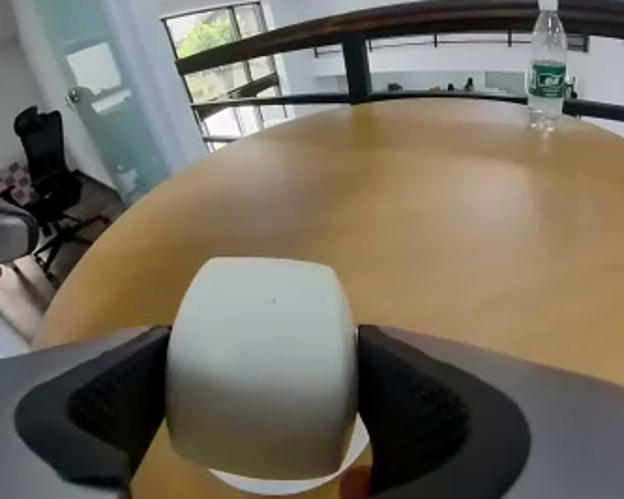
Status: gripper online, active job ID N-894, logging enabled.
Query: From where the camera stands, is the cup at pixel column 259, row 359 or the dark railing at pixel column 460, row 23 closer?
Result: the cup
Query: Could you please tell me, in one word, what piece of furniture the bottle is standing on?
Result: Table
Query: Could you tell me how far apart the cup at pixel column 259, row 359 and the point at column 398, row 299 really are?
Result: about 216 millimeters
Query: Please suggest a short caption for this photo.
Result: Gripper holding a white object
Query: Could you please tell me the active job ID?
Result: The active job ID is N-894.
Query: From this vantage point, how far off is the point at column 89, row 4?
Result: about 615 millimeters
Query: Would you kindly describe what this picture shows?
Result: A gripper with black fingers holds a rounded white object over a round wooden table, with a water bottle on the far side and a dark railing behind it.
